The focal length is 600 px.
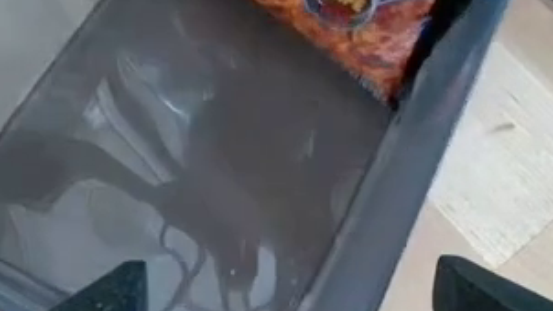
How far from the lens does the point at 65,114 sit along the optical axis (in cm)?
20.4

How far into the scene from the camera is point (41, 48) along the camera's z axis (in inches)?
8.46

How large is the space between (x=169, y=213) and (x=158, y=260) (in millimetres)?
16

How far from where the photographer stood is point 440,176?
206 millimetres

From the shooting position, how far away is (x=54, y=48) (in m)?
0.215

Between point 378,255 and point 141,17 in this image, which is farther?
point 141,17

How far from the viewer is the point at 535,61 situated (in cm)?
22.9

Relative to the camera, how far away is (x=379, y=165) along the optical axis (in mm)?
205

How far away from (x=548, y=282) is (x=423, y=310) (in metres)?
0.042

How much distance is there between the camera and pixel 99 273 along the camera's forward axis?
18.1 centimetres

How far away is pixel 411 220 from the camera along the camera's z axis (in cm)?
19.8

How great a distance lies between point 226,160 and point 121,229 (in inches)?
1.65

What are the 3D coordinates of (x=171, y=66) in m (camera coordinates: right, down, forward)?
(-0.039, -0.032, 0.215)

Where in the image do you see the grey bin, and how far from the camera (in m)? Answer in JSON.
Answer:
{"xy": [409, 211], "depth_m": 0.199}

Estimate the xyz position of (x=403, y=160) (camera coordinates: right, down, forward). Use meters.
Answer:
(0.043, 0.002, 0.206)

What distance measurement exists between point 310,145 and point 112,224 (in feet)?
0.234
